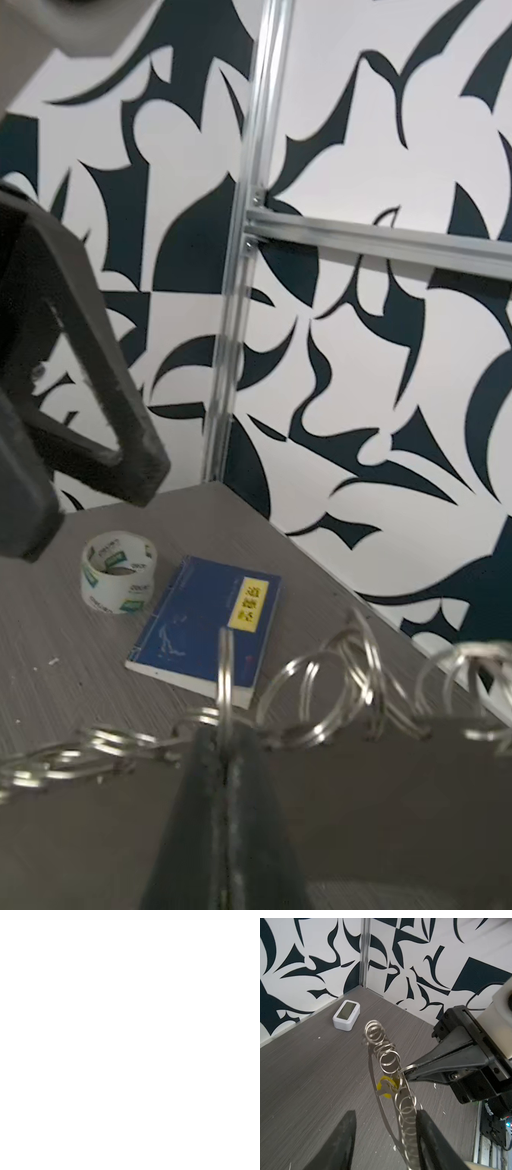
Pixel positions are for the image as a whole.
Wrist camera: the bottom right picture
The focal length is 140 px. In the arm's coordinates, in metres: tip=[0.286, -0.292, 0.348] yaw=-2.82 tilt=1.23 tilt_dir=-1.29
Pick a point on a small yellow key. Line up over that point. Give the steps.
Small yellow key: pixel (385, 1085)
Where the gripper would land: (364, 1165)
Gap right in the image ≈ 0.007 m
Gap up in the image ≈ 0.039 m
Image right, in the arm's axes = (cos(yaw), sin(yaw)) = (cos(-2.82), sin(-2.82)) = (-0.949, -0.316)
Image up, in the arm's axes = (-sin(yaw), cos(yaw)) = (0.316, -0.949)
Move = gap right × image right + gap up × image up = 0.007 × (-0.949, -0.316) + 0.039 × (0.316, -0.949) = (0.006, -0.039) m
Target = tip + move = (0.286, -0.292) + (0.006, -0.039) = (0.292, -0.331) m
Distance to move = √(0.006² + (-0.039)²) = 0.039 m
Lined up already (within 0.02 m)? 0.039 ≥ 0.02, so no
